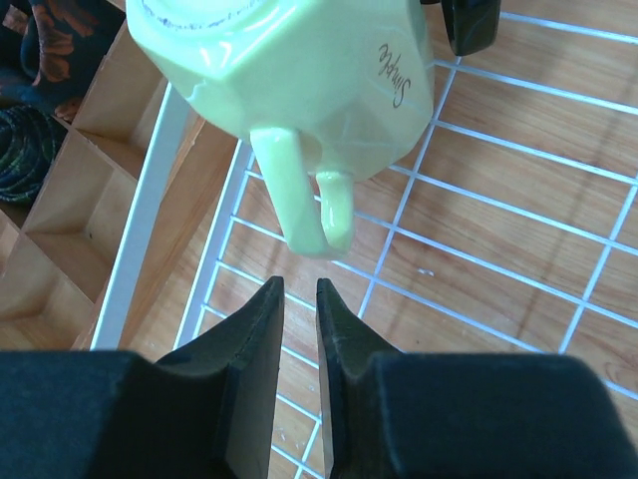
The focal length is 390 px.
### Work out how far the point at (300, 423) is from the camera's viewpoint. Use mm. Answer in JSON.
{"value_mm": 248}

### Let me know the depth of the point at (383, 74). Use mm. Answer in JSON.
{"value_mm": 117}

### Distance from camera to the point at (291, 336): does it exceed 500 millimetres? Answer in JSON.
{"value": false}

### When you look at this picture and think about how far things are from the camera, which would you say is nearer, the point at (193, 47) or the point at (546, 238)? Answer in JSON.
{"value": "point at (193, 47)"}

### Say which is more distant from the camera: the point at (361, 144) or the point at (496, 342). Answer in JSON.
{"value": "point at (496, 342)"}

